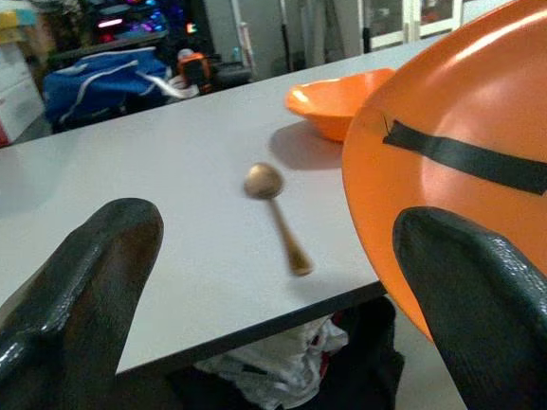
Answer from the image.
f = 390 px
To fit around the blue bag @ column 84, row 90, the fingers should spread 13.6 centimeters.
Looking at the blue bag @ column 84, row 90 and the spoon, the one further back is the blue bag.
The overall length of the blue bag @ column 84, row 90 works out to 31.0 centimeters.
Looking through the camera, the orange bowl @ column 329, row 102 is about 55.3 centimeters away.
